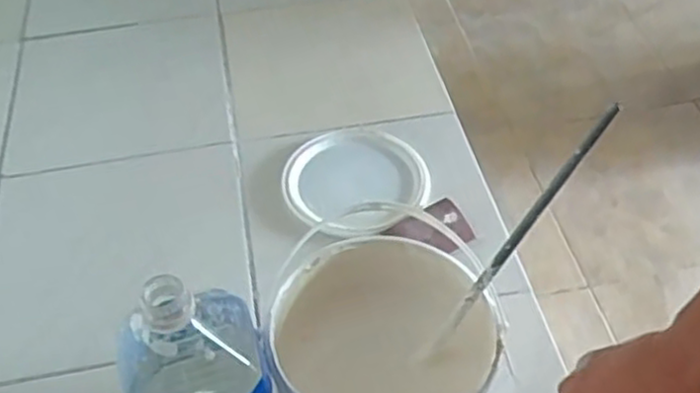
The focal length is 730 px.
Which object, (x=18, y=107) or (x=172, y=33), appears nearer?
(x=18, y=107)

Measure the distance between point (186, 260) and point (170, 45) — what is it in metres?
0.400

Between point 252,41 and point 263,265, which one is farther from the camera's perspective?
point 252,41

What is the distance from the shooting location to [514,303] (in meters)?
0.783

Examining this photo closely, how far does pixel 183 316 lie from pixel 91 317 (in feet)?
1.300

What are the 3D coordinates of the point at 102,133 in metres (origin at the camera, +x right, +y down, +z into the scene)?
(-0.337, -0.086, 0.999)

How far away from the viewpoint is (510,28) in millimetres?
1714

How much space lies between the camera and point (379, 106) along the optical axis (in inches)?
44.45

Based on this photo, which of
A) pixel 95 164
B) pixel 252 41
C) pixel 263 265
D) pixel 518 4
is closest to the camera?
pixel 263 265

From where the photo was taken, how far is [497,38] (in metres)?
1.684

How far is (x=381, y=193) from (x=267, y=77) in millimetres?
290

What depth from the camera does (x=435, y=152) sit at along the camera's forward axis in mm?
981

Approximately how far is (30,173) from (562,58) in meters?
1.147

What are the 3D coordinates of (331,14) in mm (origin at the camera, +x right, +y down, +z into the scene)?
(-28, -278, 1119)

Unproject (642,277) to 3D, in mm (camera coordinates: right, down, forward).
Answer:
(503, 140, 1262)

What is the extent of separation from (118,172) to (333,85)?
34.6cm

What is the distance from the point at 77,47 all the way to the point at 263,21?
0.913 ft

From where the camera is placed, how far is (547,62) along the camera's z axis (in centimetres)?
161.6

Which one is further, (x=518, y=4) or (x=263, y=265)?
(x=518, y=4)

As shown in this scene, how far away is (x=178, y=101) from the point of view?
1.026 meters

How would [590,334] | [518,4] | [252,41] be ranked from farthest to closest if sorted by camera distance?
[518,4] → [590,334] → [252,41]

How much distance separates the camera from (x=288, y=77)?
3.482 ft

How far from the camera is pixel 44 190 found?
0.917m
